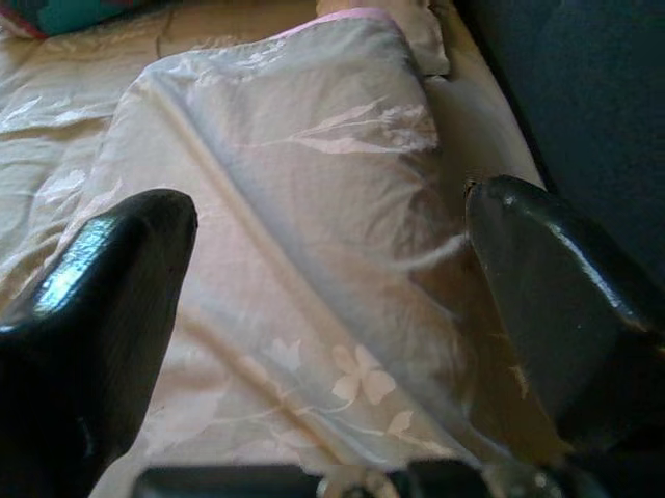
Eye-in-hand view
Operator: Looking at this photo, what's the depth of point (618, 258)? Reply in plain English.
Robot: Roughly 63 mm from the viewpoint.
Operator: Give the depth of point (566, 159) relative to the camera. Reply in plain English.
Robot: 400 mm.
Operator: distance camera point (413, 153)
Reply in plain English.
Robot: It's about 353 mm away.
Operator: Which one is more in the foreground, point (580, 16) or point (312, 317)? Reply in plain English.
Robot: It's point (312, 317).
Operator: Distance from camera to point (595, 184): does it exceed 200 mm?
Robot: Yes.
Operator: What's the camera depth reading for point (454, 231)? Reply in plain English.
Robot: I'd estimate 330 mm.
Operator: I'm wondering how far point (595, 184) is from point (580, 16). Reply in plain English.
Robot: Roughly 143 mm in a straight line.
